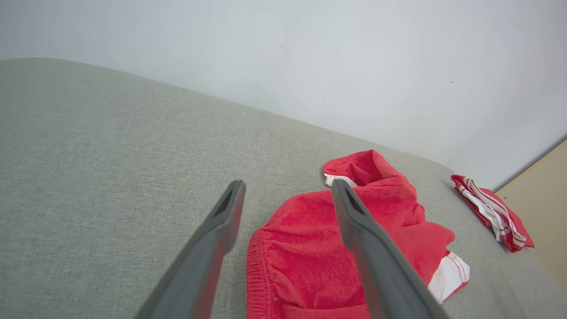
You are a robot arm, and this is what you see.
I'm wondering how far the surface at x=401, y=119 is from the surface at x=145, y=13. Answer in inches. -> 30.6 in
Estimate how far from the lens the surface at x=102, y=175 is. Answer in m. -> 0.187 m
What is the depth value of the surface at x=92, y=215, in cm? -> 16.1 cm
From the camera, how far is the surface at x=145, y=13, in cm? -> 44.2 cm
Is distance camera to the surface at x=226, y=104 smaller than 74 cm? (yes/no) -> yes
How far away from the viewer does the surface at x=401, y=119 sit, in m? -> 0.740 m
